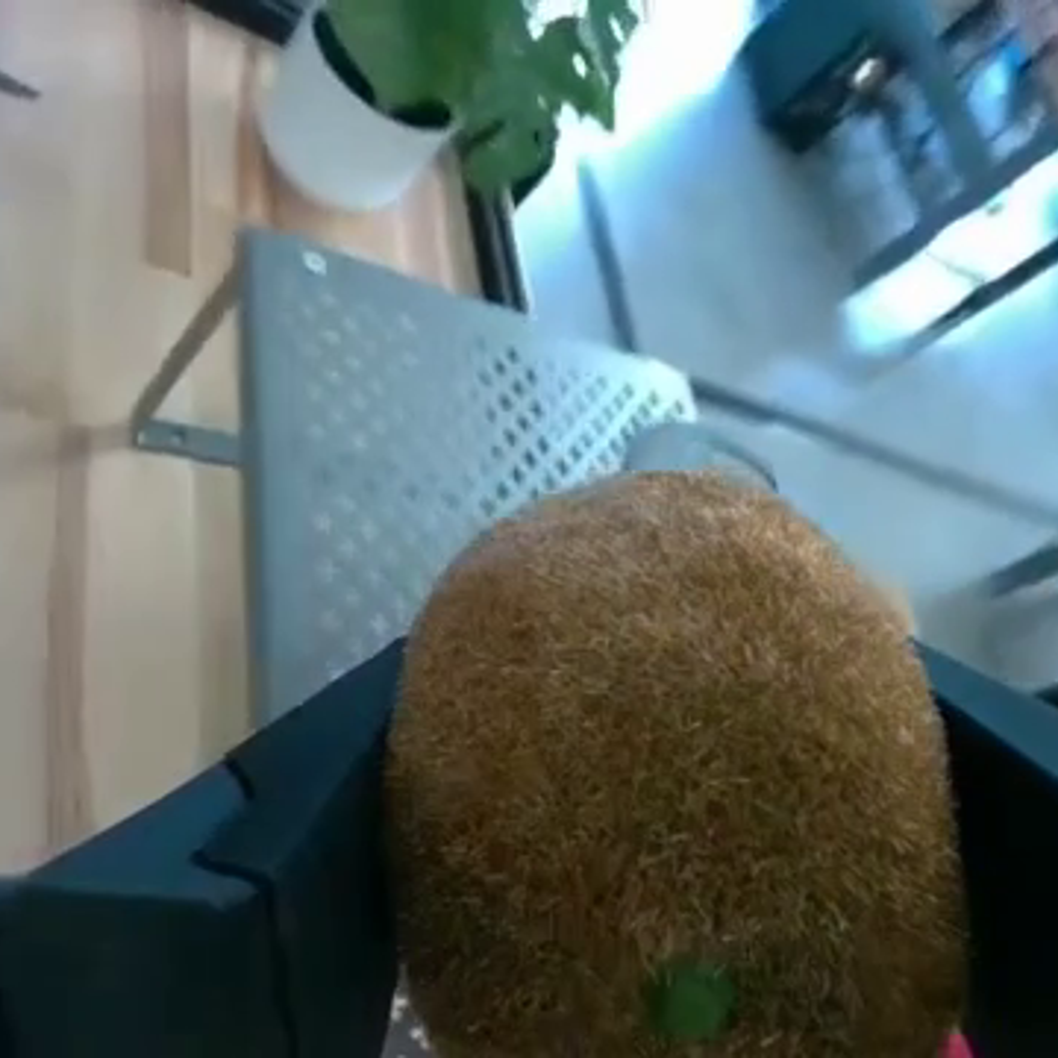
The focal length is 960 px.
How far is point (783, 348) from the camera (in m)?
2.614
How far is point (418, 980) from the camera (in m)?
0.077
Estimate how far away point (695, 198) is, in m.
2.686
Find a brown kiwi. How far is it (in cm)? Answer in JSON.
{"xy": [668, 753], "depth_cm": 7.2}
